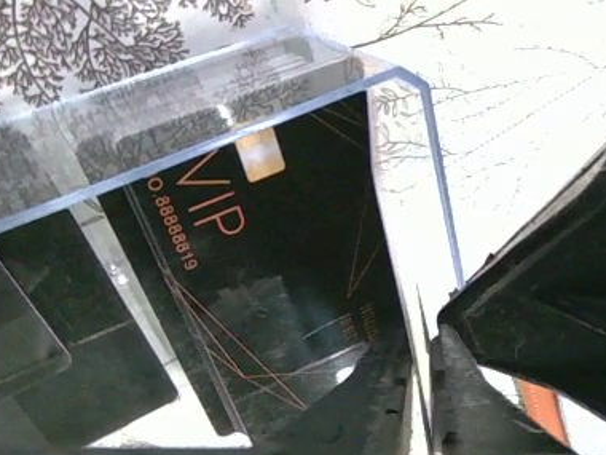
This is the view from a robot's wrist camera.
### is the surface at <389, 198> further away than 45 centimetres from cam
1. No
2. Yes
1.

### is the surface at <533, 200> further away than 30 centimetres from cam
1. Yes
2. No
2.

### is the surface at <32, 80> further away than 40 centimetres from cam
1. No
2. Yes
1.

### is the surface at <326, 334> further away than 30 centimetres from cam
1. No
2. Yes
1.

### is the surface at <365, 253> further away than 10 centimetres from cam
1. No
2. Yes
2.

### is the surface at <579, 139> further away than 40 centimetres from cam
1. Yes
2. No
2.

